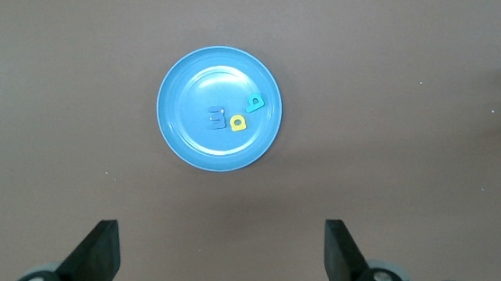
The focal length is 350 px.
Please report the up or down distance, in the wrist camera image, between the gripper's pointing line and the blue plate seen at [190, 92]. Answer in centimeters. up by 3.3 cm
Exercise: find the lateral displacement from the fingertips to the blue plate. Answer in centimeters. left by 7.8 cm
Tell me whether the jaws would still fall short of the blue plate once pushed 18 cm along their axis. yes
